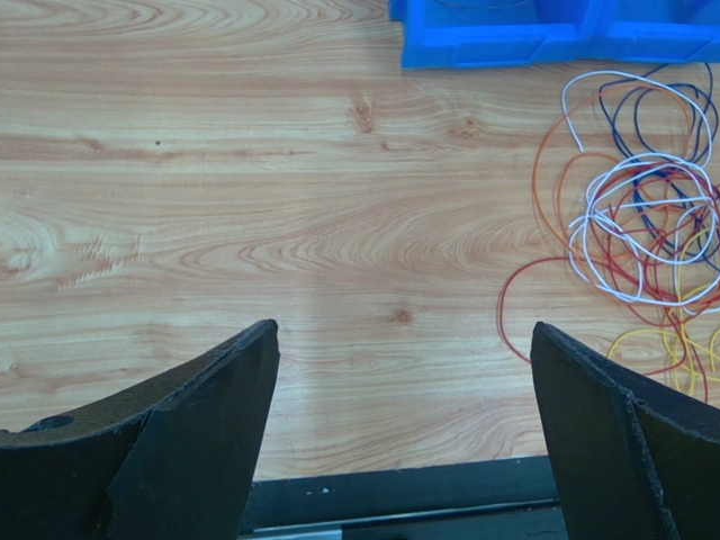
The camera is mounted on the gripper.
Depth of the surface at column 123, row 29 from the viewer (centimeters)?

41.0

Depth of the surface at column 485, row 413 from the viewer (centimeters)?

37.4

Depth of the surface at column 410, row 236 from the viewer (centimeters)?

39.4

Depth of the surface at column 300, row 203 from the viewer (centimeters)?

39.4

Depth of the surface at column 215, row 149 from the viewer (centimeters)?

39.8

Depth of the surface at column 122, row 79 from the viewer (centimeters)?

40.4

